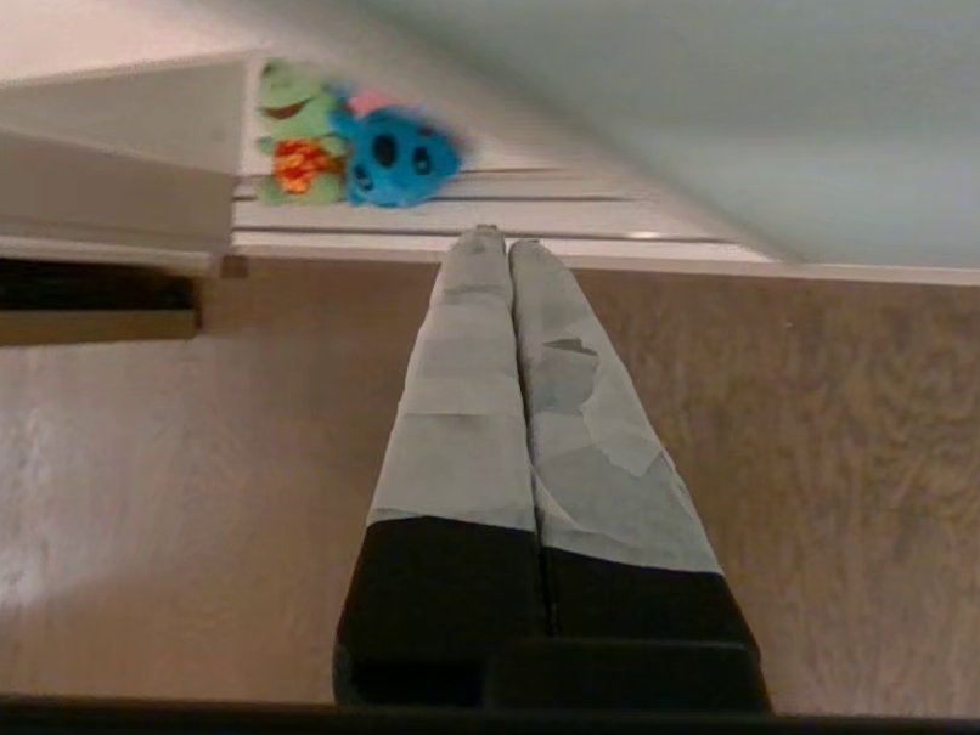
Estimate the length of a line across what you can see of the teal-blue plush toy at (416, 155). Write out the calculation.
Physical size ≈ 11.7 cm
Edges: (351, 160), (458, 152)
Size in the image = √((458 - 351)² + (160 - 152)²) = 107 px
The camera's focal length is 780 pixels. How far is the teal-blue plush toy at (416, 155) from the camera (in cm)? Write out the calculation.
Depth = focal length × physical size / size in the image = 780 × 11.7 / 107 = 85.3 cm
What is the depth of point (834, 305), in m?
0.79
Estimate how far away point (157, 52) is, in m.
0.48
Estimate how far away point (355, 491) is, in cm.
105.4
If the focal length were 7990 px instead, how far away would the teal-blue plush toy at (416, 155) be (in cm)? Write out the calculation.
Depth = focal length × physical size / size in the image = 7990 × 11.7 / 107 = 873.7 cm
